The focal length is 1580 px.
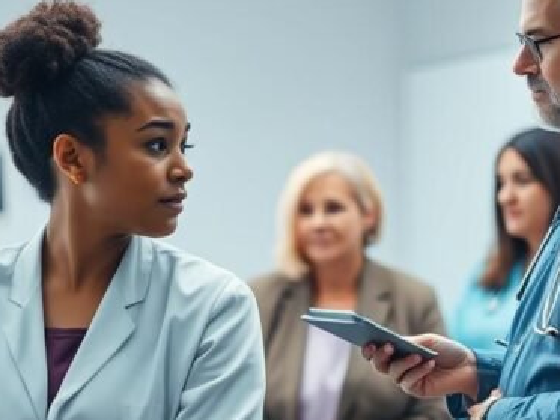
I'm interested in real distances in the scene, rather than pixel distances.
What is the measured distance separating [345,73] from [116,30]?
1.02m

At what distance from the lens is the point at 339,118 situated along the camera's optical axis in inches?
252

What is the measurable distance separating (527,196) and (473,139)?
2.05m

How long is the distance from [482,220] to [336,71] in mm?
936

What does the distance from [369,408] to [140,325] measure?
1825 mm

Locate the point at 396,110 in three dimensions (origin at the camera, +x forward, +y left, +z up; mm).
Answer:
(6554, -484, 412)

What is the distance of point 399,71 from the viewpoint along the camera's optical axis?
6.54 m

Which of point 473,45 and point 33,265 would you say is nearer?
point 33,265

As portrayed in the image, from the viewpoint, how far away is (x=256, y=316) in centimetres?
223

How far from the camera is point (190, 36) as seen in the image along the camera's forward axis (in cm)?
610

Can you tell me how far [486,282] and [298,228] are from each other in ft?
1.70

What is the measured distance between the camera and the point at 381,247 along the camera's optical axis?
640 cm

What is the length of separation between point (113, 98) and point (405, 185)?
170 inches

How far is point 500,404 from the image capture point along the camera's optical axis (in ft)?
6.75

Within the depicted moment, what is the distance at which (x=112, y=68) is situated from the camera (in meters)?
2.29

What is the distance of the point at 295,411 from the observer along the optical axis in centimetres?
397

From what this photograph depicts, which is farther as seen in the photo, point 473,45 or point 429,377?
point 473,45

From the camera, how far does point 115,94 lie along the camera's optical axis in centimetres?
225

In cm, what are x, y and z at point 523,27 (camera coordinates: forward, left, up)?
(217, -33, 25)

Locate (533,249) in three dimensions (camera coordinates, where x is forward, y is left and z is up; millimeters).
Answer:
(4054, -651, -100)
